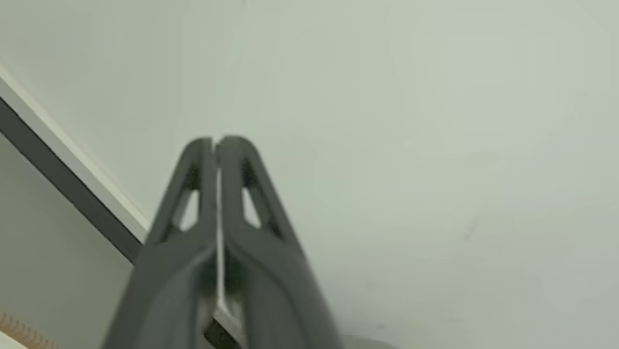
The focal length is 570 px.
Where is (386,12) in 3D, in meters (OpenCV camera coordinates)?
(0.077, -0.164, 0.577)

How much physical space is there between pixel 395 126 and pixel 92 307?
43.9cm

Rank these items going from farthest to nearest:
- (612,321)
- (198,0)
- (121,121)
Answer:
(612,321) > (121,121) > (198,0)

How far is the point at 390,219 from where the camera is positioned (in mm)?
761

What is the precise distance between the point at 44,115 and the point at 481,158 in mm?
521

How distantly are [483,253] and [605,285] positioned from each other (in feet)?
0.567

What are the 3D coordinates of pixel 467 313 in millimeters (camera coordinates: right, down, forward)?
(218, 194, 878)

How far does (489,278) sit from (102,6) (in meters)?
0.613

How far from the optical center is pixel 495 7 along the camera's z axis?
578 mm

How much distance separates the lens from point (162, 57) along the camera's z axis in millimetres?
602

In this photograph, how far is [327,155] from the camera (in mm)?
694

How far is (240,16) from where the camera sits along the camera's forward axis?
574 millimetres

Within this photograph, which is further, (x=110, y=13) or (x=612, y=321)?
(x=612, y=321)

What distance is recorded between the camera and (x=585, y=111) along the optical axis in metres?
0.660

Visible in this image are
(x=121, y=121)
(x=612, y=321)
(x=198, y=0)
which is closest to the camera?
(x=198, y=0)

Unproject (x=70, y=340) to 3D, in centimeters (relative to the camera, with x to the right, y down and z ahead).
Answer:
(-28.5, 20.0, 66.0)

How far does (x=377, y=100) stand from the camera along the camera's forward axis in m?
0.645

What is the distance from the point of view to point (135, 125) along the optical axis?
2.174 feet

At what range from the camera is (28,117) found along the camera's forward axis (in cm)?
63.8

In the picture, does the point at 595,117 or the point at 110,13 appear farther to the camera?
the point at 595,117

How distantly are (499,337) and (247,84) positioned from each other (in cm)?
55.3

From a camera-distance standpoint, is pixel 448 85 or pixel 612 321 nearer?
pixel 448 85

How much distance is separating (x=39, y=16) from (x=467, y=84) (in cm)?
46.8
